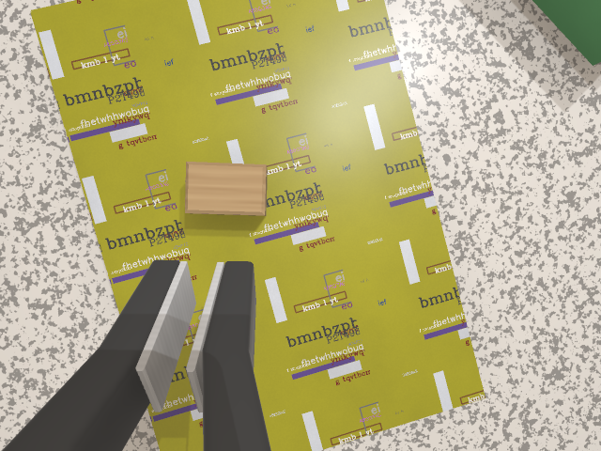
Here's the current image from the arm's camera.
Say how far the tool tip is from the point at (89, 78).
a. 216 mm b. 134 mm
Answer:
b.
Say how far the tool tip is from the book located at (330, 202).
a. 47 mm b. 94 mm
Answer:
b.
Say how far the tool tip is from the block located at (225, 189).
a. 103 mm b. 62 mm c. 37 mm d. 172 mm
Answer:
b.
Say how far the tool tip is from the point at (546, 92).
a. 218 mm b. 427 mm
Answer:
a.
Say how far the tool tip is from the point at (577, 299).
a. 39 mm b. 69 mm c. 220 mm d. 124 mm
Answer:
c.
